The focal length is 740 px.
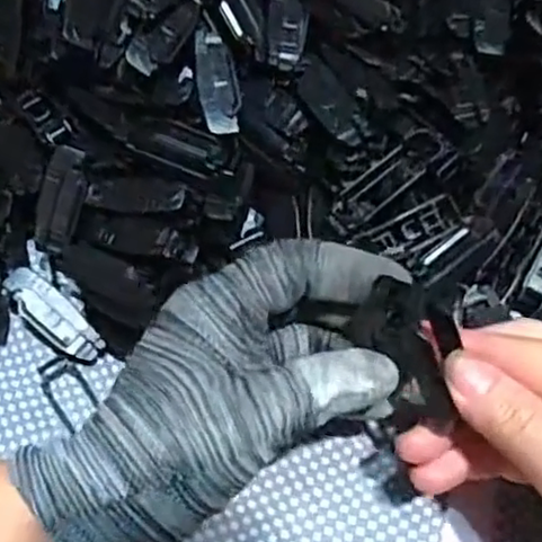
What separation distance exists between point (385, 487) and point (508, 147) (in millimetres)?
156

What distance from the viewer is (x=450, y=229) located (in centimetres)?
31.7

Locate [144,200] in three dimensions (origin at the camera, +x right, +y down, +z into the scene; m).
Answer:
(-0.053, -0.030, 0.314)

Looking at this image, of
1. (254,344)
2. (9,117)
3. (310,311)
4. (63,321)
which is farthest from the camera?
(9,117)

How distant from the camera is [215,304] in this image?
23.4 cm

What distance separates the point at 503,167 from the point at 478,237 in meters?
0.036

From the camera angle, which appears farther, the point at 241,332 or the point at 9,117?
the point at 9,117

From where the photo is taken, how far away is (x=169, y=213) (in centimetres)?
30.9

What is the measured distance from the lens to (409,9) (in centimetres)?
32.9

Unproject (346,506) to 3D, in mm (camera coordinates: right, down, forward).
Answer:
(30, 93, 290)

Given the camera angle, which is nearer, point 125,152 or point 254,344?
point 254,344

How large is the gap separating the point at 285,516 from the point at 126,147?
16.8 centimetres

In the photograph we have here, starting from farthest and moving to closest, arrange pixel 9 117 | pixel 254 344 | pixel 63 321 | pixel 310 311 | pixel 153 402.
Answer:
pixel 9 117 → pixel 63 321 → pixel 310 311 → pixel 254 344 → pixel 153 402

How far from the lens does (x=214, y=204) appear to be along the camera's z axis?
309 mm

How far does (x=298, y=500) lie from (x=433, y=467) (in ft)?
0.212

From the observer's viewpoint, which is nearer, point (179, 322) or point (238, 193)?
point (179, 322)

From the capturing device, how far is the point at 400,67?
0.326 metres

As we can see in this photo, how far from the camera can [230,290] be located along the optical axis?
23.7 cm

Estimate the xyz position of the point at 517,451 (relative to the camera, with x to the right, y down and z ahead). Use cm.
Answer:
(7.3, 5.3, 21.8)

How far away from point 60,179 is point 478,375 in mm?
189

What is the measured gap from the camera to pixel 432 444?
0.818 ft

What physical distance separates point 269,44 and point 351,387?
16.4 centimetres

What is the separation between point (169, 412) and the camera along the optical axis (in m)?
0.214
